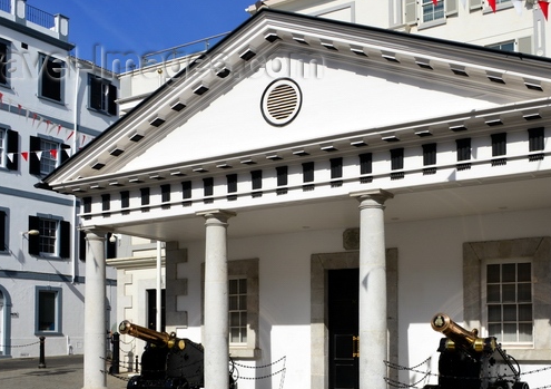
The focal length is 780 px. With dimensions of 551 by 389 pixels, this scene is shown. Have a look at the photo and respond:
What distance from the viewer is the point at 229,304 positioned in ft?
58.1

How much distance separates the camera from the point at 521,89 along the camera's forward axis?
11.6m

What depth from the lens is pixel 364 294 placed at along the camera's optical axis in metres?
12.5

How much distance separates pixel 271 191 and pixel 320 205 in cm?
91

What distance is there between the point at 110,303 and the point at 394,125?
27.7m

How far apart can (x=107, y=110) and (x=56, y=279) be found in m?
9.07

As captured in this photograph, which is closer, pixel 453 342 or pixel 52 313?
pixel 453 342

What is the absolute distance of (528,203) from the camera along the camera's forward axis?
44.8 feet

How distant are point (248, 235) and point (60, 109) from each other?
2195cm

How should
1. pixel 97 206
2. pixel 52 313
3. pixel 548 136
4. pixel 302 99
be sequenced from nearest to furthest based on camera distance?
pixel 548 136
pixel 302 99
pixel 97 206
pixel 52 313

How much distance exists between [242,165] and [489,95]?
176 inches

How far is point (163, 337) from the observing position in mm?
15086

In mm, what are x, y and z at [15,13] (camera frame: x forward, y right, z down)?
(34414, -11307, -7819)

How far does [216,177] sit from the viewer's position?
14.5 m

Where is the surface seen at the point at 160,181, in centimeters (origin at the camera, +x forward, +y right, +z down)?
(1520, -222, -26)

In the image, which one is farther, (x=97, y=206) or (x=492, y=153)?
(x=97, y=206)

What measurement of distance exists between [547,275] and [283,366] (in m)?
5.89

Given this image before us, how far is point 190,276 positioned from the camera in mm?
18125

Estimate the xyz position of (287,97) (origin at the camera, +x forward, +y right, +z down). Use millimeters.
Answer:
(13885, 217, -1709)

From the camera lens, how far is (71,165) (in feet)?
53.1

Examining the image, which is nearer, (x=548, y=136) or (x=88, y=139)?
(x=548, y=136)

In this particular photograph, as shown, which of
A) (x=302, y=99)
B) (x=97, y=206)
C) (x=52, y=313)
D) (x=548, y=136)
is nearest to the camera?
(x=548, y=136)

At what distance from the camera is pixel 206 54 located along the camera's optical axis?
14.5m
